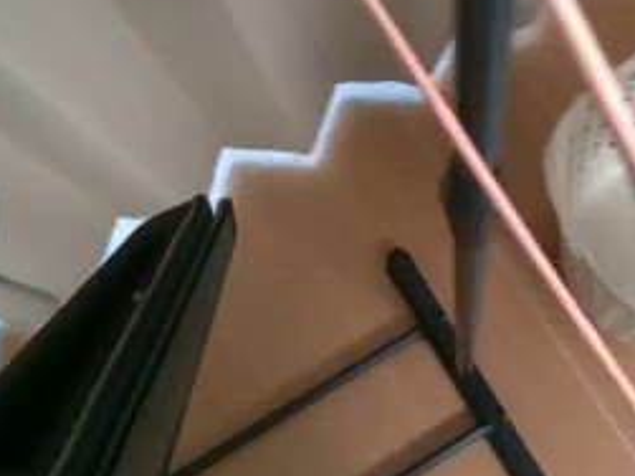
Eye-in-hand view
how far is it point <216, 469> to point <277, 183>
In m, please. Straight line: 0.430m.
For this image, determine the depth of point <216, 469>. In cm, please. Around 119.5cm.
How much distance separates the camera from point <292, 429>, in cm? The camera is 119.3cm from point <292, 429>.
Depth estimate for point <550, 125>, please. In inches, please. 49.4in from the camera.
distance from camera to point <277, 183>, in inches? Close to 51.5in.
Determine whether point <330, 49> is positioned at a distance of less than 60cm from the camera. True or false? False.
